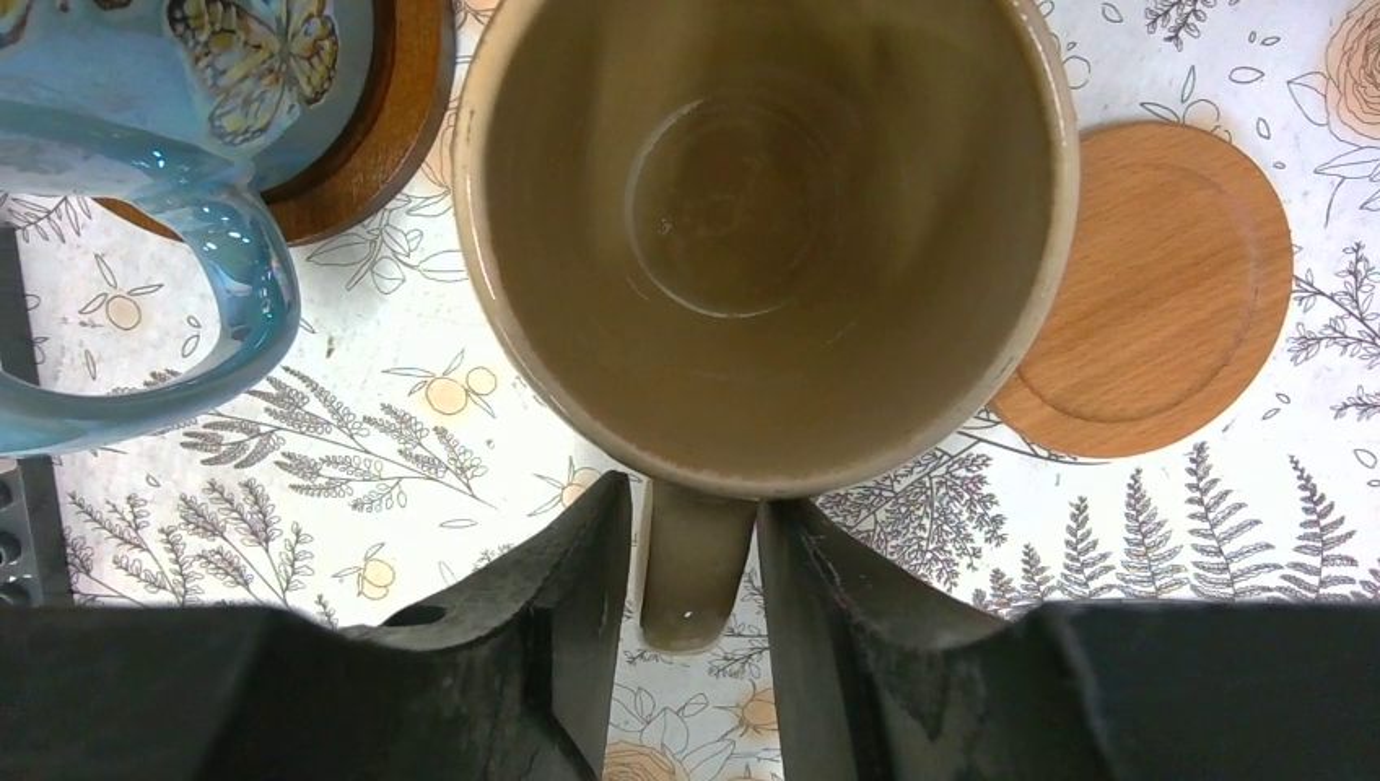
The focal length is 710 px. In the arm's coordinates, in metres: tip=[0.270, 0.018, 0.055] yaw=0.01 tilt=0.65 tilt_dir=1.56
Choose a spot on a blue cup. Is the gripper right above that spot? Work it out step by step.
Blue cup: at (160, 90)
Going straight down, the gripper lands at: (693, 485)
Gap right in the image ≈ -0.081 m
Gap up in the image ≈ 0.074 m
Image right, in the arm's axes = (cos(yaw), sin(yaw)) = (cos(0.01), sin(0.01)) = (1.000, 0.010)
Image up, in the arm's axes = (-sin(yaw), cos(yaw)) = (-0.010, 1.000)
Move = gap right * image right + gap up * image up = -0.081 * (1.000, 0.010) + 0.074 * (-0.010, 1.000) = (-0.082, 0.073) m
Target = tip + move = (0.270, 0.018) + (-0.082, 0.073) = (0.188, 0.091) m
Length of the move = sqrt((-0.082)^2 + 0.073^2) = 0.110 m
Lined up (within 0.02 m)? 0.110 >= 0.02, so no
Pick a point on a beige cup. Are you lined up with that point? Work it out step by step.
Beige cup: at (768, 174)
Going straight down, the gripper lands at: (693, 485)
Gap right in the image ≈ 0.018 m
Gap up in the image ≈ 0.065 m
Image right, in the arm's axes = (cos(yaw), sin(yaw)) = (cos(0.01), sin(0.01)) = (1.000, 0.010)
Image up, in the arm's axes = (-sin(yaw), cos(yaw)) = (-0.010, 1.000)
Move = gap right * image right + gap up * image up = 0.018 * (1.000, 0.010) + 0.065 * (-0.010, 1.000) = (0.017, 0.065) m
Target = tip + move = (0.270, 0.018) + (0.017, 0.065) = (0.287, 0.083) m
Length of the move = sqrt(0.017^2 + 0.065^2) = 0.067 m
Lined up (within 0.02 m)? 0.067 >= 0.02, so no
